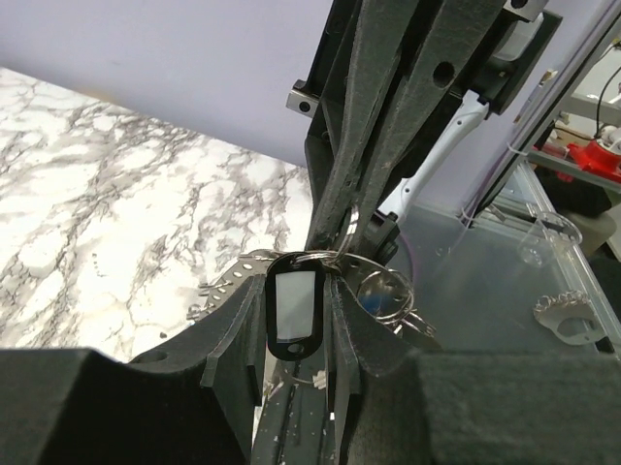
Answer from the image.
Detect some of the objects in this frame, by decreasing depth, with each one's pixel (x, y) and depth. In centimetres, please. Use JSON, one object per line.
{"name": "red plastic object", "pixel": [594, 158], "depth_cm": 120.5}
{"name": "clear plastic cup", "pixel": [551, 234], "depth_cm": 77.4}

